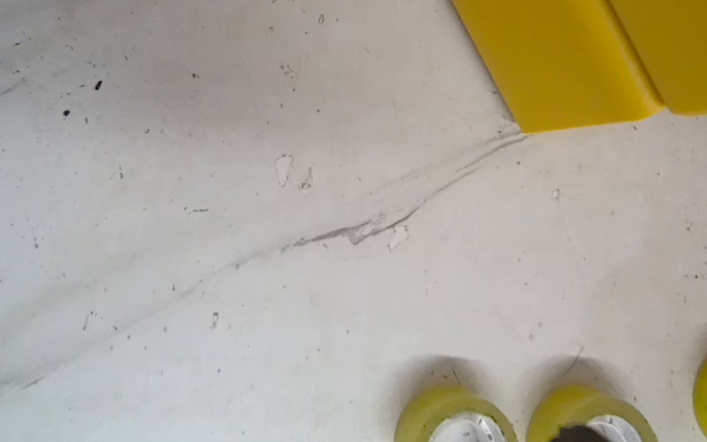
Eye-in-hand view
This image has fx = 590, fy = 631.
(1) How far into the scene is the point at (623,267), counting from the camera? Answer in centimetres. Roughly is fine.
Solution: 29 centimetres
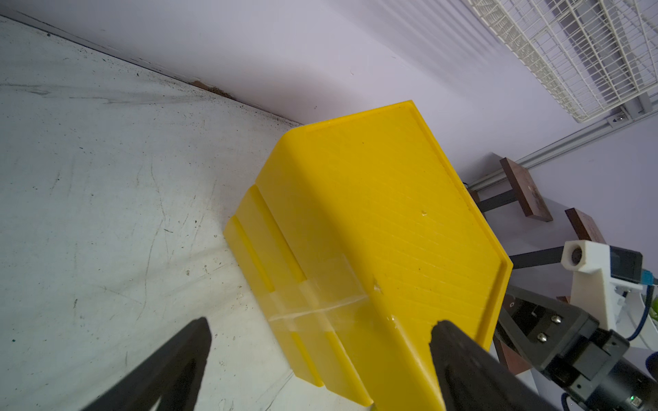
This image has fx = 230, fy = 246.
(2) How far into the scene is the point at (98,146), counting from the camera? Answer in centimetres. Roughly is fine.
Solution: 28 centimetres
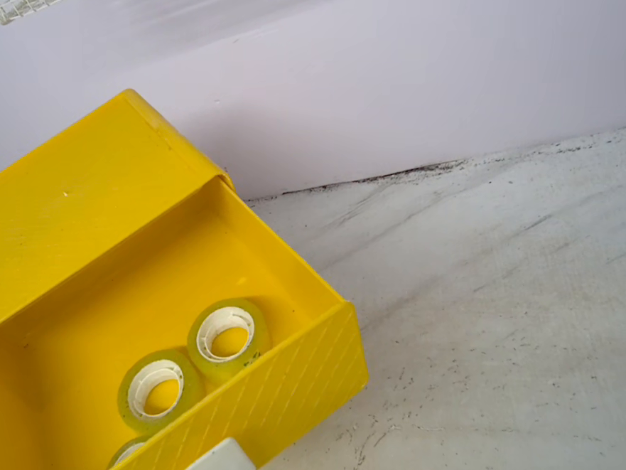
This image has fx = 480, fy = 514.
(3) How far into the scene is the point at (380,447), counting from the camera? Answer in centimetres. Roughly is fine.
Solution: 38 centimetres
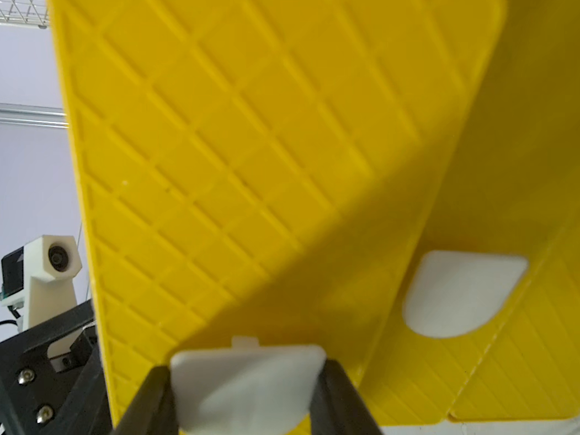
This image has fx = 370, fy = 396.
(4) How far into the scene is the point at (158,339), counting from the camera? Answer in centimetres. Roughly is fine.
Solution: 8 centimetres
